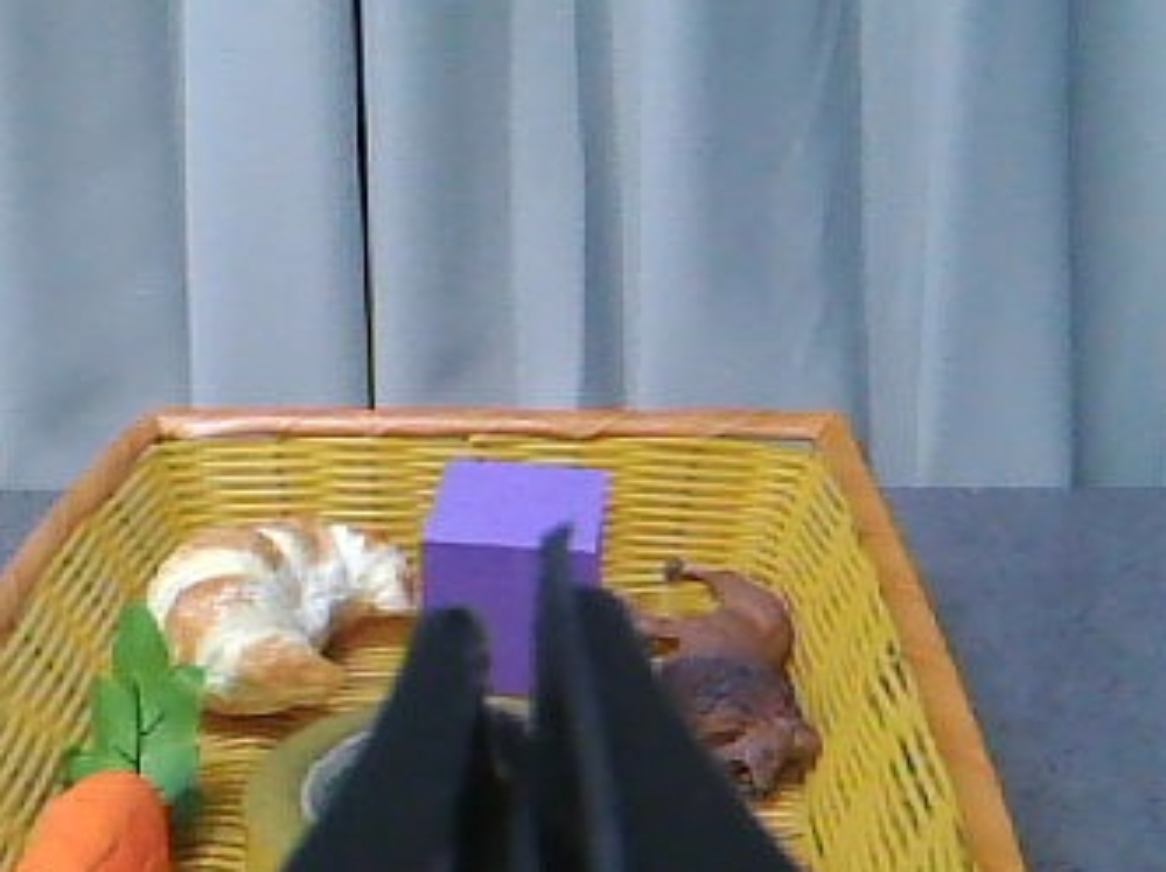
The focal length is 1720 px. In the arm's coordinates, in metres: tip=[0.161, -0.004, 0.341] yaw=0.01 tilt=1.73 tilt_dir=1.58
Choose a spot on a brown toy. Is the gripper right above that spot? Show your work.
Brown toy: pixel (733, 695)
Spot straight below the gripper: below the image
Error right in the image ≈ 0.055 m
Error up in the image ≈ 0.398 m
Image right, in the arm's axes = (cos(yaw), sin(yaw)) = (cos(0.01), sin(0.01)) = (1.000, 0.010)
Image up, in the arm's axes = (-sin(yaw), cos(yaw)) = (-0.010, 1.000)
Move = error right · image right + error up · image up = 0.055 · (1.000, 0.010) + 0.398 · (-0.010, 1.000) = (0.051, 0.399) m
Goal = tip + move = (0.161, -0.004) + (0.051, 0.399) = (0.212, 0.395) m
Length of the move = √(0.051² + 0.399²) = 0.402 m
Lined up (within 0.02 m)? 0.402 ≥ 0.02, so no
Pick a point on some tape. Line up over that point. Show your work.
Tape: pixel (299, 775)
Spot straight below the gripper: below the image
Error right in the image ≈ -0.069 m
Error up in the image ≈ 0.314 m
Image right, in the arm's axes = (cos(yaw), sin(yaw)) = (cos(0.01), sin(0.01)) = (1.000, 0.010)
Image up, in the arm's axes = (-sin(yaw), cos(yaw)) = (-0.010, 1.000)
Move = error right · image right + error up · image up = -0.069 · (1.000, 0.010) + 0.314 · (-0.010, 1.000) = (-0.072, 0.313) m
Goal = tip + move = (0.161, -0.004) + (-0.072, 0.313) = (0.089, 0.309) m
Length of the move = √((-0.072)² + 0.313²) = 0.321 m
Lined up before the move (within 0.02 m)? 0.321 ≥ 0.02, so no
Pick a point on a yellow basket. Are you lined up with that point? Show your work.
Yellow basket: pixel (922, 688)
Spot straight below the gripper: below the image
Error right in the image ≈ 0.101 m
Error up in the image ≈ 0.339 m
Image right, in the arm's axes = (cos(yaw), sin(yaw)) = (cos(0.01), sin(0.01)) = (1.000, 0.010)
Image up, in the arm's axes = (-sin(yaw), cos(yaw)) = (-0.010, 1.000)
Move = error right · image right + error up · image up = 0.101 · (1.000, 0.010) + 0.339 · (-0.010, 1.000) = (0.098, 0.340) m
Goal = tip + move = (0.161, -0.004) + (0.098, 0.340) = (0.259, 0.336) m
Length of the move = √(0.098² + 0.340²) = 0.354 m
Lined up (within 0.02 m)? 0.354 ≥ 0.02, so no
